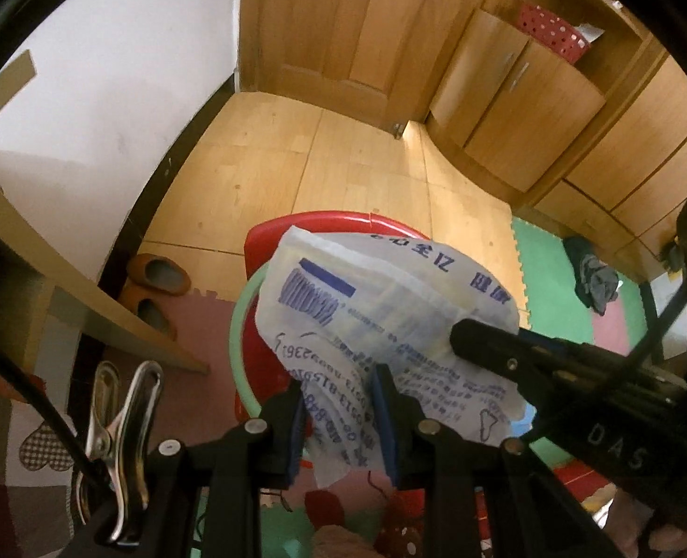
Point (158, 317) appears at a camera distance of sixty-six centimetres.
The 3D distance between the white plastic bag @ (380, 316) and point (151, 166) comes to ninety-eight centimetres.
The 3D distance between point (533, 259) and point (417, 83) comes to ninety centimetres.
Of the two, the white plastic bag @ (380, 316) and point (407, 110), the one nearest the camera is the white plastic bag @ (380, 316).
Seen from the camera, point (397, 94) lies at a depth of one hundred three centimetres.
